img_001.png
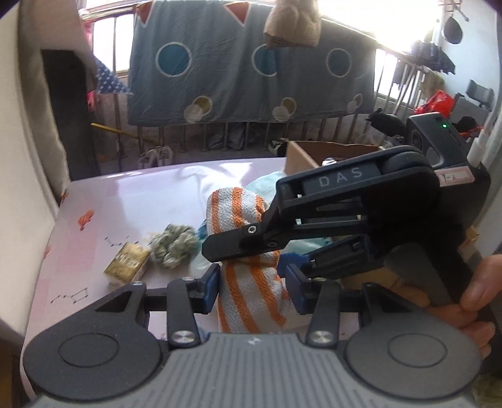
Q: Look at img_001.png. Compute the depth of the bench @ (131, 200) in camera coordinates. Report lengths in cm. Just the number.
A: 47.4
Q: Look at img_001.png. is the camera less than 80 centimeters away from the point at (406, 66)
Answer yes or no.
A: No
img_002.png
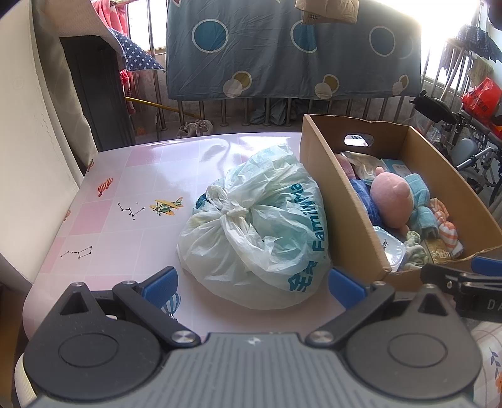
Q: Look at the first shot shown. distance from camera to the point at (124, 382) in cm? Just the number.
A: 3.9
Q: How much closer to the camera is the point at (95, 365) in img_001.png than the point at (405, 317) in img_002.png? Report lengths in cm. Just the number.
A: 2.0
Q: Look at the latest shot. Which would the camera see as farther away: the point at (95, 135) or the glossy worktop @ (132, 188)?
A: point at (95, 135)
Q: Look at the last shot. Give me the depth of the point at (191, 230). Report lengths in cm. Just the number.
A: 31.6
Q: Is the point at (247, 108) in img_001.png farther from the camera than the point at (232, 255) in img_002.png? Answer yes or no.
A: Yes
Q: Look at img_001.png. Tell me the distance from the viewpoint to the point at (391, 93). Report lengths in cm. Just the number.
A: 152.5
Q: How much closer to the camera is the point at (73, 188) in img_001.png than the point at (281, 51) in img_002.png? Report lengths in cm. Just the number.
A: 64.6
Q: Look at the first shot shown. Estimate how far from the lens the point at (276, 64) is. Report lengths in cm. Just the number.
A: 123.1
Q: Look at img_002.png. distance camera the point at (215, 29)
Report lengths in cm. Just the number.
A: 101.7
